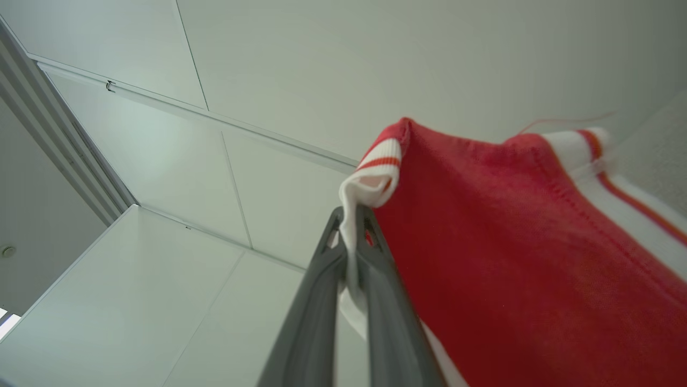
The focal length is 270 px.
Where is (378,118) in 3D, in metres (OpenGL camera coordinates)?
(0.089, 0.183, -0.658)

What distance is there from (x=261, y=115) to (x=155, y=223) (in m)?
1.10

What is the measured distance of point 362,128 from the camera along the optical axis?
69.3 centimetres

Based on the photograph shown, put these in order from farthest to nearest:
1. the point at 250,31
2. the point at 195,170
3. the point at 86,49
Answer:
1. the point at 195,170
2. the point at 86,49
3. the point at 250,31

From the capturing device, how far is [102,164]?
49.29 inches

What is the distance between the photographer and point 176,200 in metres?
1.28

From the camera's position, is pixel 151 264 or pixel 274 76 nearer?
pixel 274 76

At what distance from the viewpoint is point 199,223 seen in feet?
4.50

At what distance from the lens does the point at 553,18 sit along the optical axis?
41.9cm

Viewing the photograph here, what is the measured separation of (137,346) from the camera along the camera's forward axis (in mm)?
1094

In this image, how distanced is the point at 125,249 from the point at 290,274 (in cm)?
85.4

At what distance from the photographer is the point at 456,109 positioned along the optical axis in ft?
1.92

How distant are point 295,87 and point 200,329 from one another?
3.744 ft

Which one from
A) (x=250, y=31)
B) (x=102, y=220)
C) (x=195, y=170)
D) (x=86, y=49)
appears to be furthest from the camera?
(x=102, y=220)

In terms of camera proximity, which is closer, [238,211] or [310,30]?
[310,30]

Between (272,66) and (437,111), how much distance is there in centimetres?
40.6

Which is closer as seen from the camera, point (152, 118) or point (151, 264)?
point (152, 118)

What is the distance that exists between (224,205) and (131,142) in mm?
440

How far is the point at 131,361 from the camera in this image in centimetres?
106.0

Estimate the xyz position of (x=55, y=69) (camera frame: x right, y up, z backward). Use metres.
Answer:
(-1.004, 0.427, -0.857)

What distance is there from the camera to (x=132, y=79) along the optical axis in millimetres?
803

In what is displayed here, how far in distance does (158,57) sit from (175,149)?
0.37 metres

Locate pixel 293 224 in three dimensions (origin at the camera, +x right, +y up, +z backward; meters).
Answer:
(-0.206, -0.135, -1.110)
